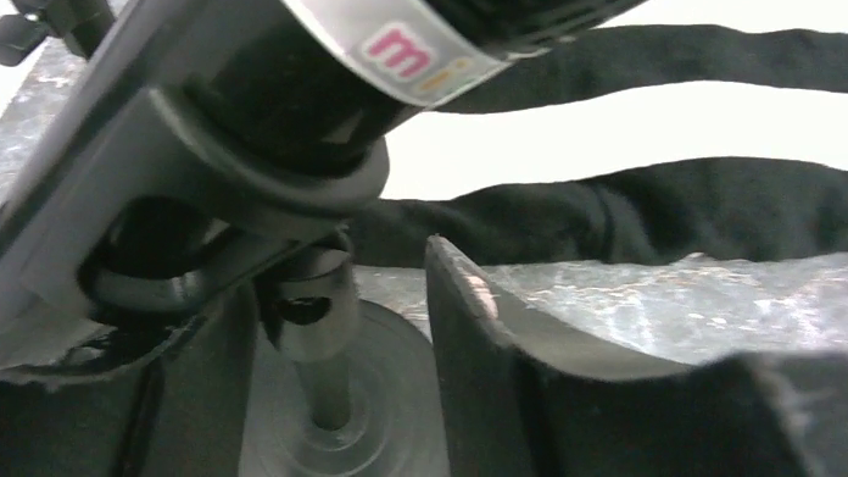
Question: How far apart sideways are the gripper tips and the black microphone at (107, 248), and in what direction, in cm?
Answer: 3.4 cm left

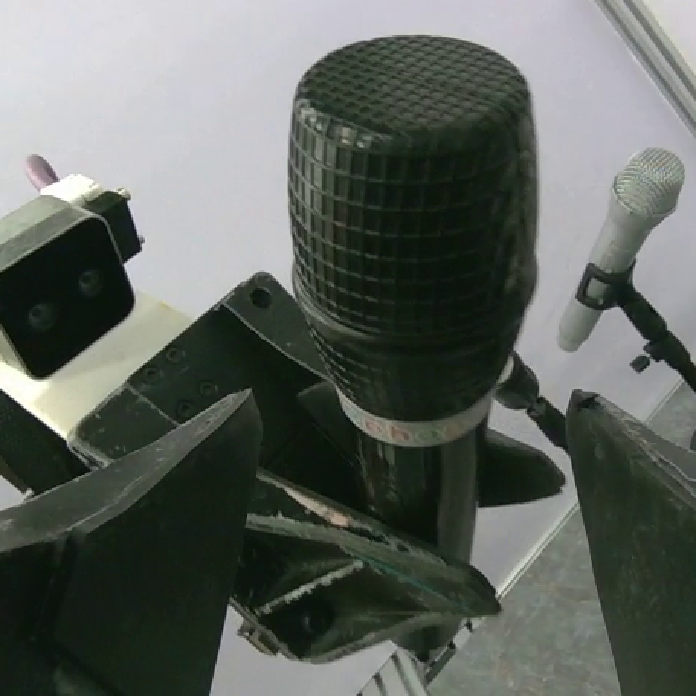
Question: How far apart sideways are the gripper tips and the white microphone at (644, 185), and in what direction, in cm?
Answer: 15.8 cm right

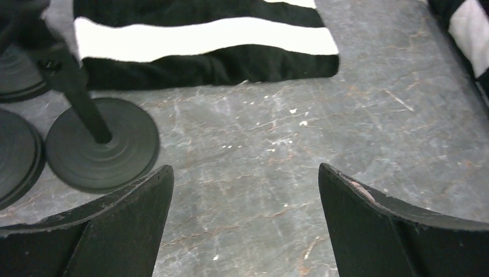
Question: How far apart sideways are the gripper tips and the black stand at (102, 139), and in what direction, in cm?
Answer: 14.5 cm left

